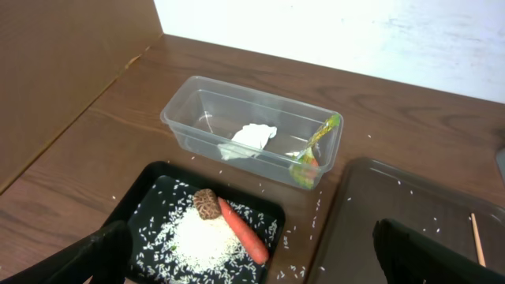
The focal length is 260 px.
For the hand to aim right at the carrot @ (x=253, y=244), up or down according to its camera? down
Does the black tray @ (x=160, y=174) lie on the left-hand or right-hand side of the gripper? left
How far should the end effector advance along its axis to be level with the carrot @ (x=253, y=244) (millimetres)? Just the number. 216
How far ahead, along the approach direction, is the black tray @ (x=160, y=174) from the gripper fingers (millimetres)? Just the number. 344
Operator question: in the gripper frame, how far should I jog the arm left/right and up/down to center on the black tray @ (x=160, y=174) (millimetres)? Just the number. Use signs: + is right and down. (-181, 201)
